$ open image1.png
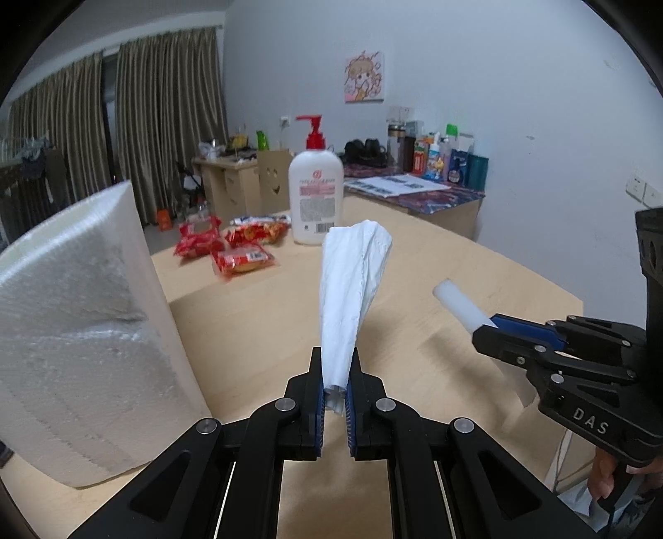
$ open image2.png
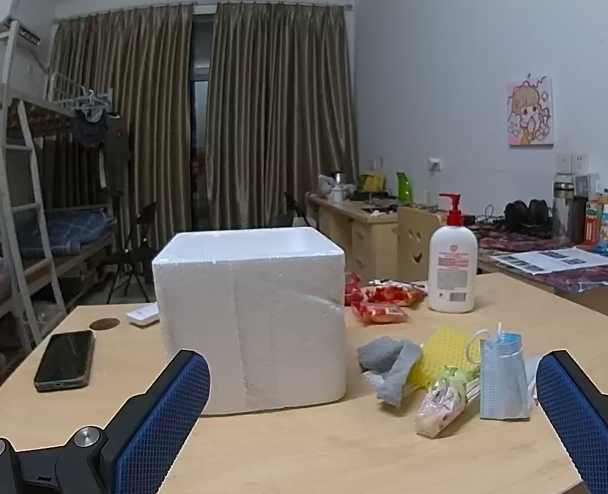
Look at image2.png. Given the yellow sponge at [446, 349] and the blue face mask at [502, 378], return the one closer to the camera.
the blue face mask
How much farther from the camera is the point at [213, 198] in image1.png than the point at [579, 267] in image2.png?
1298 mm
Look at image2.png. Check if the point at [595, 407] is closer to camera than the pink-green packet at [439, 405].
yep
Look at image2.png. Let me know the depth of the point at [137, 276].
approx. 2866 mm
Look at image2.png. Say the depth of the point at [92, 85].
approx. 3306 mm
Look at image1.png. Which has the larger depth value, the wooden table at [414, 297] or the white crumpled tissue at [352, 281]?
the wooden table
